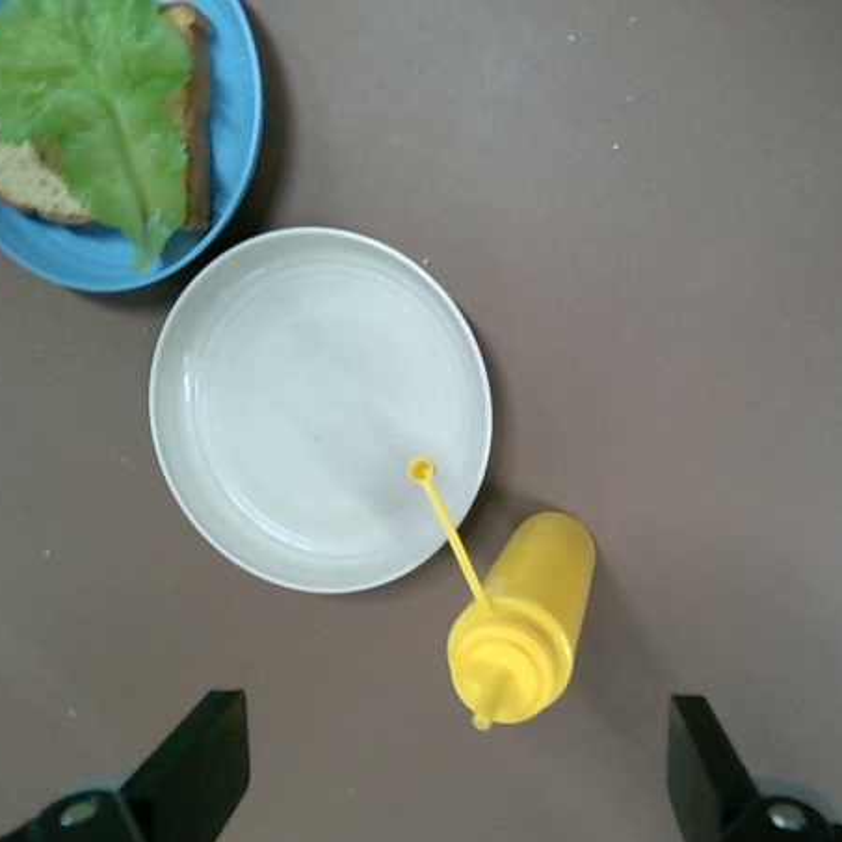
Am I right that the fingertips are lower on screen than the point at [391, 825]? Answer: no
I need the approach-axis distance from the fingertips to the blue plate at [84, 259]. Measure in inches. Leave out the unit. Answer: 10.5
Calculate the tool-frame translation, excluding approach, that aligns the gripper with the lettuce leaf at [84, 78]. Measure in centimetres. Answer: left by 20.8 / up by 22.7
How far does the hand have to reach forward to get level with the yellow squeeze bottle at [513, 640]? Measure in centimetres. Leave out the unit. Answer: 9.3
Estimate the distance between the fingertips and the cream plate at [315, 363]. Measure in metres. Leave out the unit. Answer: 0.283
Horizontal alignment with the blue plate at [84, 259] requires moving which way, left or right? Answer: left
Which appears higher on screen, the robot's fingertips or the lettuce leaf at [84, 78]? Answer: the lettuce leaf at [84, 78]
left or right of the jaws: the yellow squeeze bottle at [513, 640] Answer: right
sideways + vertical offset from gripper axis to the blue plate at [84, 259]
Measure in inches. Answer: left by 9.2 / up by 5.5
